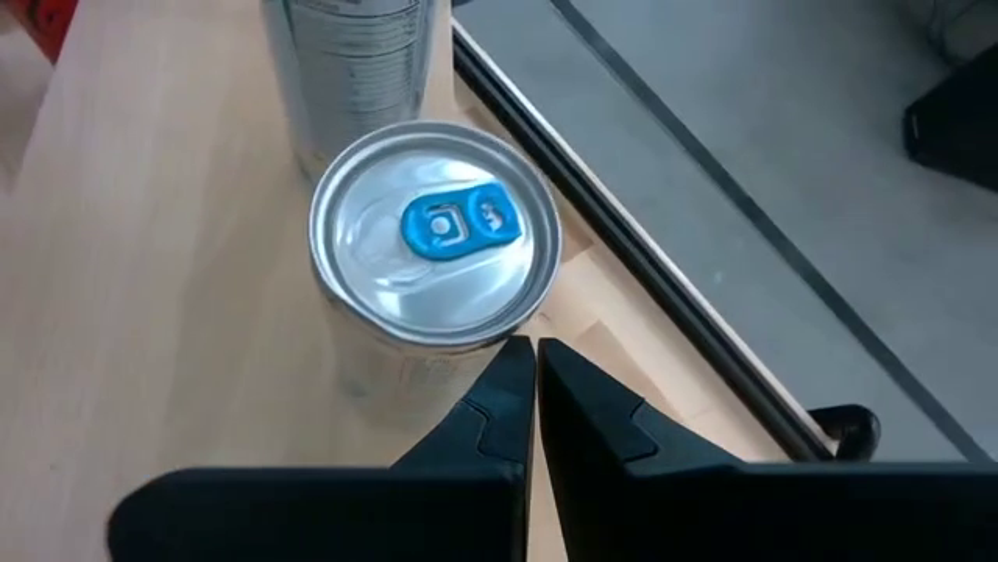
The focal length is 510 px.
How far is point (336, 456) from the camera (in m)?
0.21
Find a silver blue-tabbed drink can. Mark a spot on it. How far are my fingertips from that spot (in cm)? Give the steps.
Where the fingertips would meet: pixel (544, 361), depth ≈ 10.9 cm
Silver blue-tabbed drink can: pixel (434, 248), depth ≈ 10.7 cm
Forward = object depth - fingertip depth = 10.7 - 10.9 = -0.2 cm
Right of the fingertips ≈ -2.3 cm
Down from the fingertips ≈ -2.4 cm
Distance = √(forward² + right² + down²) = √((-0.2)² + (-2.3)² + (-2.4)²) = 3.3 cm
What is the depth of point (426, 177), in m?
0.11
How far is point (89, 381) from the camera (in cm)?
19.6
